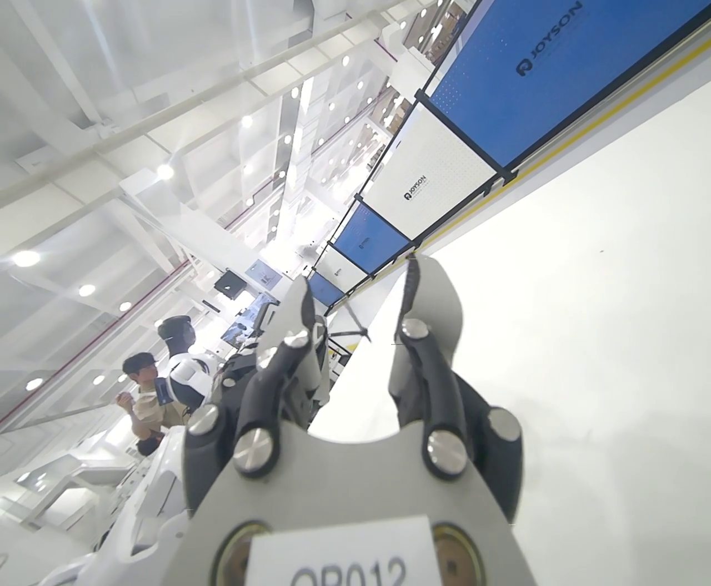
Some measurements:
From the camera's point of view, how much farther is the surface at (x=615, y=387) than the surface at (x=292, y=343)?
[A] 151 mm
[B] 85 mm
B
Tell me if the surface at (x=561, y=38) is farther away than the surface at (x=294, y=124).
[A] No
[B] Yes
A
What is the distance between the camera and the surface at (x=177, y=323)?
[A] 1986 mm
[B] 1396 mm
B
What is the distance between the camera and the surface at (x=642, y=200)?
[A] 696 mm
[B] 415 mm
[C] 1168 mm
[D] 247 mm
D
